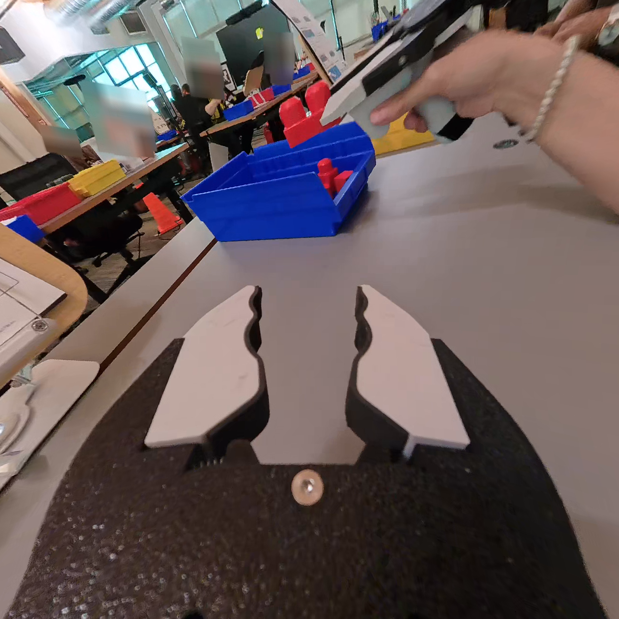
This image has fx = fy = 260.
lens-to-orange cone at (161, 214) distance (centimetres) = 308.4
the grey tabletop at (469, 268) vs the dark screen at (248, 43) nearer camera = grey tabletop
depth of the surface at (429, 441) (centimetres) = 6.1
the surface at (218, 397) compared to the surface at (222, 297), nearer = surface at (218, 397)
